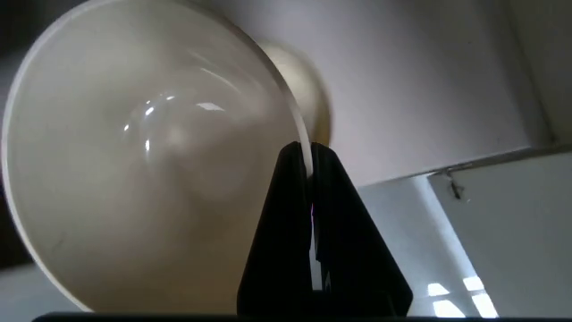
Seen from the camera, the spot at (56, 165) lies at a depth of 7 inches.
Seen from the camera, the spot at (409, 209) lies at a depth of 22 inches.
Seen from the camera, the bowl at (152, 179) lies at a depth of 8 inches.
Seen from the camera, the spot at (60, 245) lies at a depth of 6 inches.
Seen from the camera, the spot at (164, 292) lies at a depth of 7 inches.
